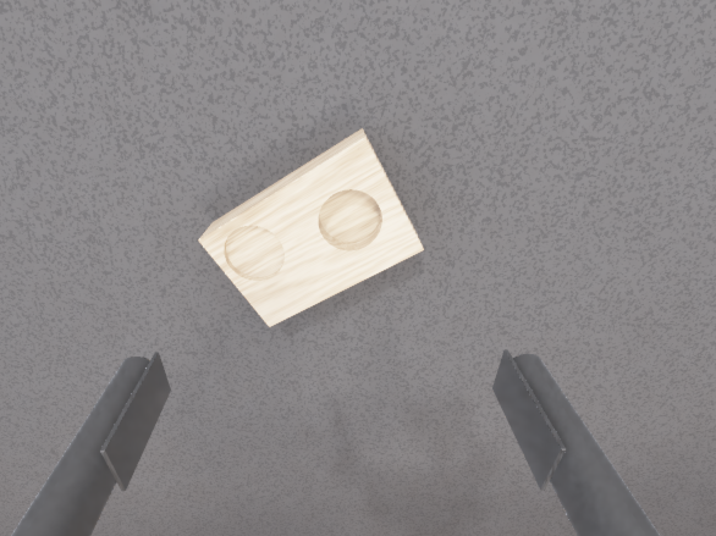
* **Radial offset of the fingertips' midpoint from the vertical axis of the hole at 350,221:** 1.3 centimetres
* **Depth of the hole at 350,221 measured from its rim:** 1.4 centimetres
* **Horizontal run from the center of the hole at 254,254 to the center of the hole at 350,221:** 6.0 centimetres
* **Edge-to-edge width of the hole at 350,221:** 3.6 centimetres
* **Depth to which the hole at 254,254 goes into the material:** 0.5 centimetres
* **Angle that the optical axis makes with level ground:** 63 degrees
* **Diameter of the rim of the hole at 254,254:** 3.6 centimetres
